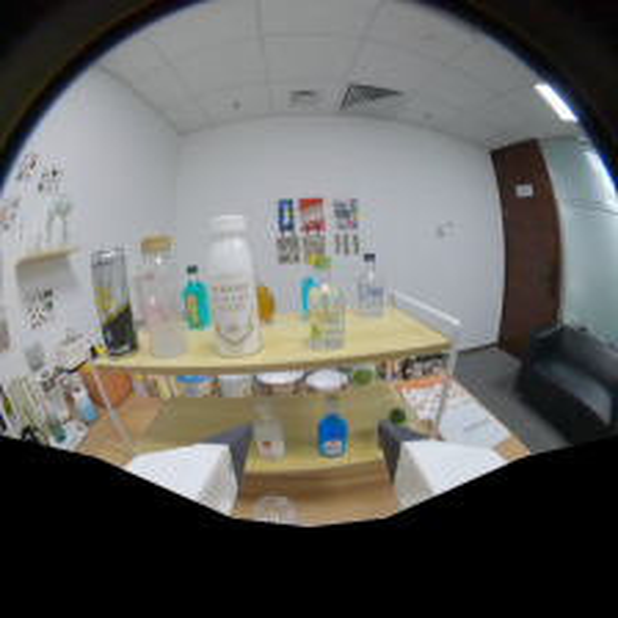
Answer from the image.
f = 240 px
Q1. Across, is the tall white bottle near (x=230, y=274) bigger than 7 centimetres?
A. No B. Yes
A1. A

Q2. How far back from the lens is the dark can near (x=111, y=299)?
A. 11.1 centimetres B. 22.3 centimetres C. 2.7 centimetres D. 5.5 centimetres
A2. B

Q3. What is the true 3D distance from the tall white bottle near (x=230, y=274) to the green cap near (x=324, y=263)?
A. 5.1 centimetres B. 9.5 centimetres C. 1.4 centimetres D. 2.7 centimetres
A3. B

